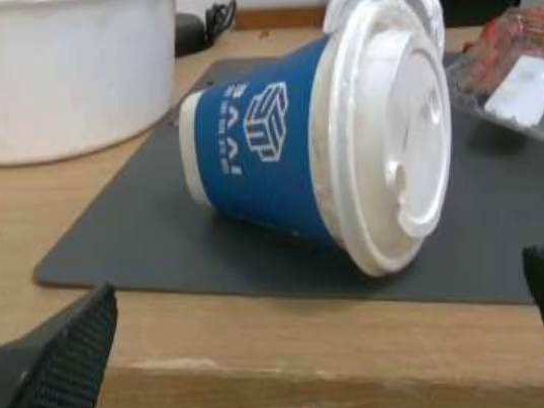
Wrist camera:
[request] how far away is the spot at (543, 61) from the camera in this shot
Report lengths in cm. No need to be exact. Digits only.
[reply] 40
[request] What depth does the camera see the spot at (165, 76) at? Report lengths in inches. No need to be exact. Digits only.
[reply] 17
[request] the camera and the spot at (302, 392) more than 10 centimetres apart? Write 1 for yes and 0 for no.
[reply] 1
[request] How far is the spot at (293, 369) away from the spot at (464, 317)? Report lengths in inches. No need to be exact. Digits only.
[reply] 3
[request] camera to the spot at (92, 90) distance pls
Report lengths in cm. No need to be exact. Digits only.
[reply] 36
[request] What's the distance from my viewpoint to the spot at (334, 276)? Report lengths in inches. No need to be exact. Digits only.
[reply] 9
